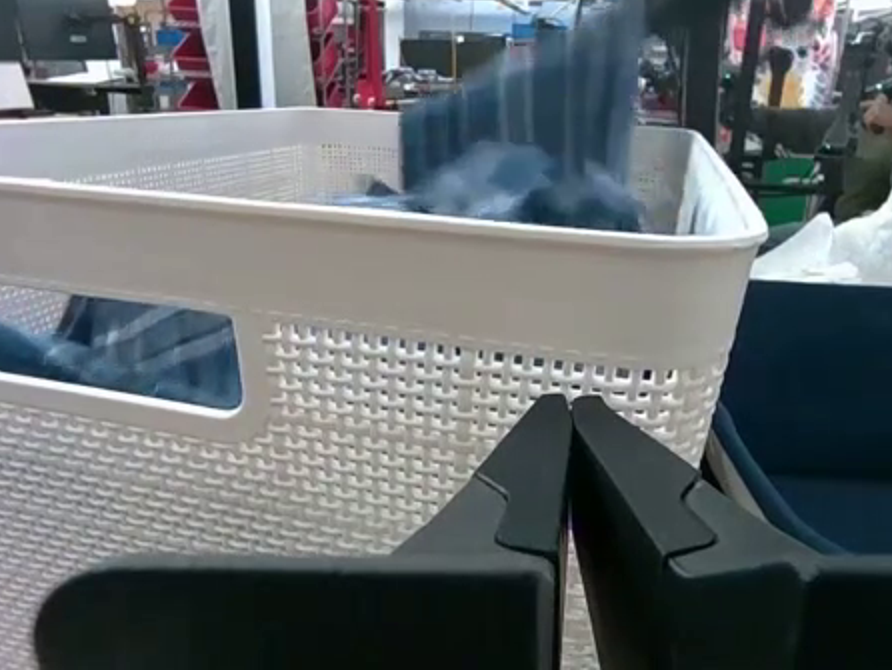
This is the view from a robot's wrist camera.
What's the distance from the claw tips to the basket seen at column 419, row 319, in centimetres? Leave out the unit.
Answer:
4.5
